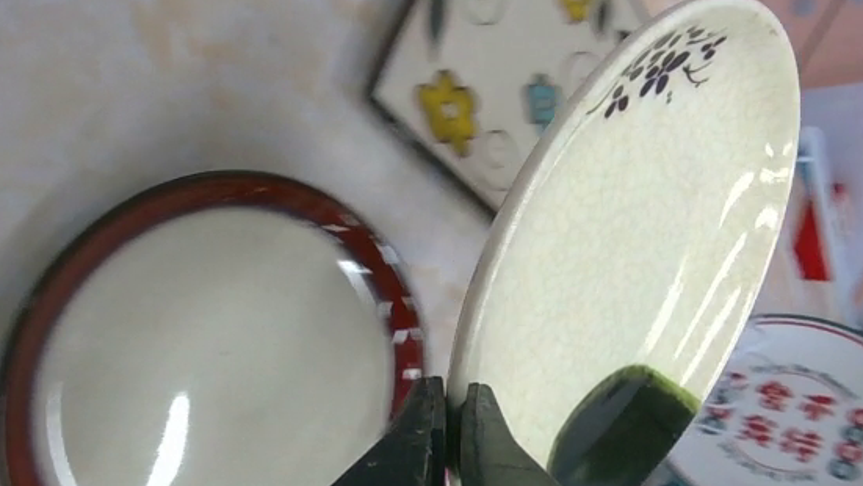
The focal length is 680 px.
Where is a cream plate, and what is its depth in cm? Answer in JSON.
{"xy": [218, 344], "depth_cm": 29.8}
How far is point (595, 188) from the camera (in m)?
0.165
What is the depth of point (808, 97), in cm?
71.8
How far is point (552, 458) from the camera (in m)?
0.201
